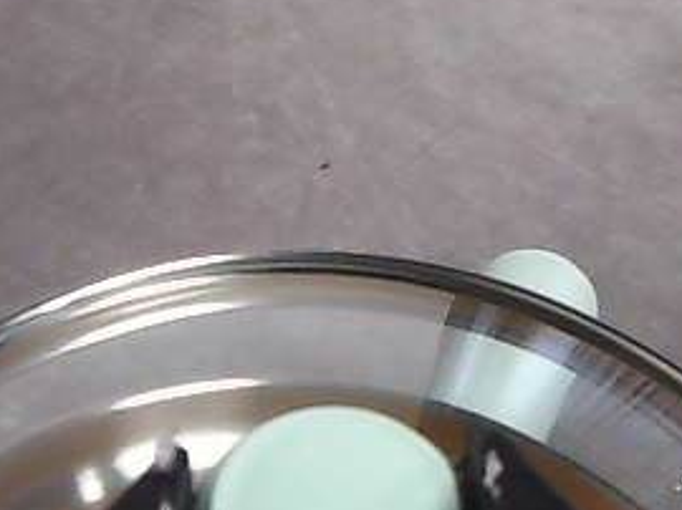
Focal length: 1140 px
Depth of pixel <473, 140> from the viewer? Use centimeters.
54.4
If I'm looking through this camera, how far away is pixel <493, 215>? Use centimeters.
50.0
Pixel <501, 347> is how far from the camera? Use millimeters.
192
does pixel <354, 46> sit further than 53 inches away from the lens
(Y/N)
N
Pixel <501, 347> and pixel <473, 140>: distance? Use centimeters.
36.1
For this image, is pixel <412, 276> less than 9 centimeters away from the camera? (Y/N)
N
